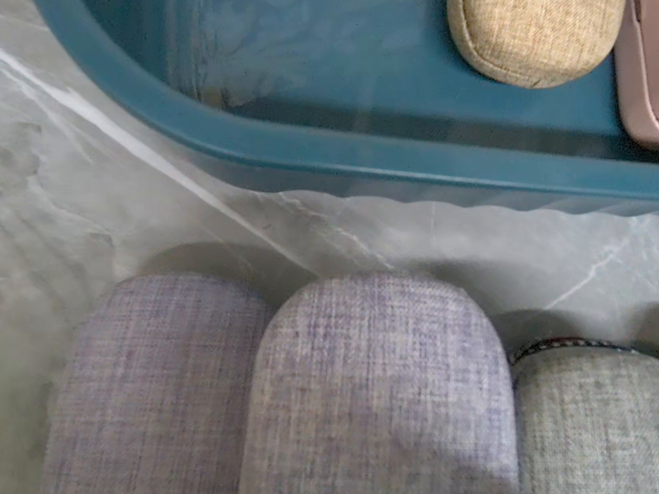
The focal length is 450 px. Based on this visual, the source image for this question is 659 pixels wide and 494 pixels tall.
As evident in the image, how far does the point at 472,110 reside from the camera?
18.1cm

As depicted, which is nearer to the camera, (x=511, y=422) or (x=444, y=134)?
(x=511, y=422)

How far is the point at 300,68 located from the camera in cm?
17.1

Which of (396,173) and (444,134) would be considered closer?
(396,173)

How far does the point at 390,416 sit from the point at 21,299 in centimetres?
12.3

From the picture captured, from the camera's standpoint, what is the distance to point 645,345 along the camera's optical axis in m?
0.180

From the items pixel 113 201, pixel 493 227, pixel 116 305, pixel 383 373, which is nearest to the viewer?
pixel 383 373

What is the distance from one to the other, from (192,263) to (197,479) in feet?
0.223

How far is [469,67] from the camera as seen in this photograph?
0.184 metres

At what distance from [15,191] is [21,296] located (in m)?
0.032

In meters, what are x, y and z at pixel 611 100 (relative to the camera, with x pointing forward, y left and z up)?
(0.194, -0.121, 0.059)

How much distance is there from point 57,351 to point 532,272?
0.170 m

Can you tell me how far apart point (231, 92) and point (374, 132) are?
53 mm

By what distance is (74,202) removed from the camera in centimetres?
15.2

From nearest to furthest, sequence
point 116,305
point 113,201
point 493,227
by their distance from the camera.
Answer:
point 116,305, point 113,201, point 493,227

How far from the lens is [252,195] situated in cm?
16.3

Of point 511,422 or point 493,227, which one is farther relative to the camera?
point 493,227

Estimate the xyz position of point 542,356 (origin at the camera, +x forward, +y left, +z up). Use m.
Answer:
(0.114, -0.056, -0.027)

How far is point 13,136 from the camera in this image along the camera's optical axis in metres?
0.153

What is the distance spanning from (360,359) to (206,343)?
49 mm

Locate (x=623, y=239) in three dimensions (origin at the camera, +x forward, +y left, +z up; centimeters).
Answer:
(18.7, -12.5, 0.2)

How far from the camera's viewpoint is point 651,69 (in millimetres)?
175

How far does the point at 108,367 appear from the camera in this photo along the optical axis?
116mm
